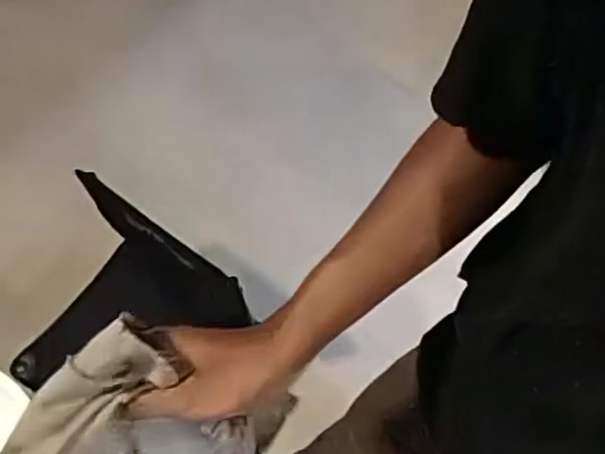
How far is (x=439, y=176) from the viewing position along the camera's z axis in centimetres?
47.2

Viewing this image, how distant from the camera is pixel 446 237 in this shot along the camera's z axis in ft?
1.62

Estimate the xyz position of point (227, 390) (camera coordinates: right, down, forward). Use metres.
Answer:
(-0.050, 0.109, 0.447)

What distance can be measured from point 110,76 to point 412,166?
171.1 centimetres

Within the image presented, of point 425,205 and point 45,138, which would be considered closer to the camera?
point 425,205

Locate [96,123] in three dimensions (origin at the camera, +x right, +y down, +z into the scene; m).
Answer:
(-0.607, -0.305, 2.036)

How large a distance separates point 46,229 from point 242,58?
0.80m

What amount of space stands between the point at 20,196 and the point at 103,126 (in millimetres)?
323

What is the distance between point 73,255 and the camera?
2.16m

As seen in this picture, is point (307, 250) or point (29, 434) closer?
point (29, 434)

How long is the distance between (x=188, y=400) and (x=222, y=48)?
70.21 inches

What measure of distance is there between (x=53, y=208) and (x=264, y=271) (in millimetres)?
760

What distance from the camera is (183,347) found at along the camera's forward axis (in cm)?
44.3

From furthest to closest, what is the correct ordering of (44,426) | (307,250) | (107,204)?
(307,250) > (107,204) > (44,426)

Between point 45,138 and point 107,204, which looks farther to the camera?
point 45,138

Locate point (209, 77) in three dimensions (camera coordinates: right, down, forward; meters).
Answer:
(-0.279, -0.452, 2.083)

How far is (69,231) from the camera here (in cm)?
213.6

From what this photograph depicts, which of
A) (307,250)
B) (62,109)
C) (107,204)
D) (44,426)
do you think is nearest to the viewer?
(44,426)

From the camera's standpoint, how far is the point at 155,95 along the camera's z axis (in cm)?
206.5

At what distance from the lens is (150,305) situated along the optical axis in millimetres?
1397

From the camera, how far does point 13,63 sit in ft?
6.22

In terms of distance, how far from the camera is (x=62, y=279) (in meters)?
2.16

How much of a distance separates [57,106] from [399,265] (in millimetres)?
1727
